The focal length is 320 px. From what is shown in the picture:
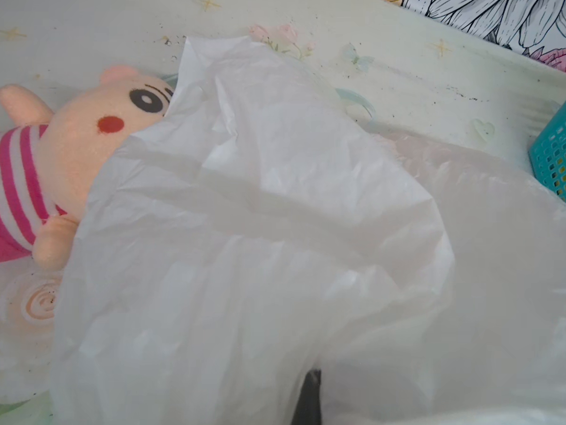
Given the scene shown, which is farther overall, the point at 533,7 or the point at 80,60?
the point at 533,7

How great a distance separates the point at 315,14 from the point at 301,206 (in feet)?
1.321

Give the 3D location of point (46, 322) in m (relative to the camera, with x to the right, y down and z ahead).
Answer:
(-0.170, 0.075, 0.259)

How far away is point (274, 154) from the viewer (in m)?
0.137

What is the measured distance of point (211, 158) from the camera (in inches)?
5.53

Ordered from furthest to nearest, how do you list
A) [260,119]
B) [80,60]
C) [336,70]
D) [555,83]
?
[555,83]
[336,70]
[80,60]
[260,119]

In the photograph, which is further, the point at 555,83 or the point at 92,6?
the point at 555,83

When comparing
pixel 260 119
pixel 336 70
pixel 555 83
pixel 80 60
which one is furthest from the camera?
pixel 555 83

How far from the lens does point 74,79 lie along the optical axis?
0.346 metres

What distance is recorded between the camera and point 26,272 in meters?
0.270

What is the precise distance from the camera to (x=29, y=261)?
27.2 centimetres

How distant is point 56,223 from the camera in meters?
0.238

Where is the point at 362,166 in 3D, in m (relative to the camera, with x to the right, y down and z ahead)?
(0.033, -0.018, 0.127)

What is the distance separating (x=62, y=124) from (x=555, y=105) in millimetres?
618

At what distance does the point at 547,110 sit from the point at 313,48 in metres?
0.372

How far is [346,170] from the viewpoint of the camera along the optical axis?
0.422ft

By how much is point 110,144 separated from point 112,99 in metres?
0.034

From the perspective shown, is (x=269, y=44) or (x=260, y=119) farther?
(x=269, y=44)

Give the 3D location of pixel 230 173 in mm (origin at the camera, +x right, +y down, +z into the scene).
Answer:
(-21, -16, 139)

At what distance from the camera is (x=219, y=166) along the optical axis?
0.140m

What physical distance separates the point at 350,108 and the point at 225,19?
0.187m

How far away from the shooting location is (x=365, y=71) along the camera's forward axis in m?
0.413

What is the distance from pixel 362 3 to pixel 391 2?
0.053m
